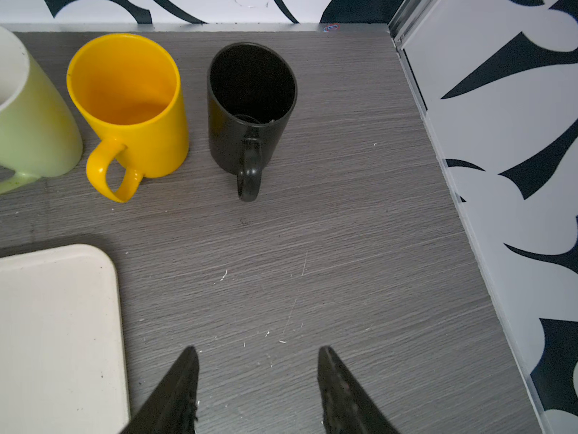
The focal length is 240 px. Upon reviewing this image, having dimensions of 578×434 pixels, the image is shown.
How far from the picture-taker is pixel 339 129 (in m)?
0.350

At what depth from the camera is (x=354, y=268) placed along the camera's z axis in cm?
30.3

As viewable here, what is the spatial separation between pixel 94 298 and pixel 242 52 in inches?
10.10

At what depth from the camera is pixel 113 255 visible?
226 mm

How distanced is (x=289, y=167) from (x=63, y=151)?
237 millimetres

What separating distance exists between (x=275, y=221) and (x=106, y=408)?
229 mm

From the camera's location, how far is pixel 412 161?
37.2 cm

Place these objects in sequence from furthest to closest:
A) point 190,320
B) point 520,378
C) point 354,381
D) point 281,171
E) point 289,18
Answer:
1. point 289,18
2. point 520,378
3. point 281,171
4. point 190,320
5. point 354,381

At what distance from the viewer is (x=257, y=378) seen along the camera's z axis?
0.240 metres

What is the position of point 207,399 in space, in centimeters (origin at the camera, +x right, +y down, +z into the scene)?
(-7.8, 16.3, 22.2)

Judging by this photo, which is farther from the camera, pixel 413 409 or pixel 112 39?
pixel 413 409

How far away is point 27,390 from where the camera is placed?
0.179 m

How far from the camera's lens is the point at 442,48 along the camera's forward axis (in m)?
0.427

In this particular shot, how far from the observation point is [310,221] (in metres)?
0.301

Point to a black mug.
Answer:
(250, 109)

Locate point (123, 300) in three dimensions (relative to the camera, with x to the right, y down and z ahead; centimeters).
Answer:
(-16.3, 7.6, 21.9)

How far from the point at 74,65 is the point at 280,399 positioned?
0.325m

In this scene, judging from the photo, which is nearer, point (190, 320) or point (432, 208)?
point (190, 320)
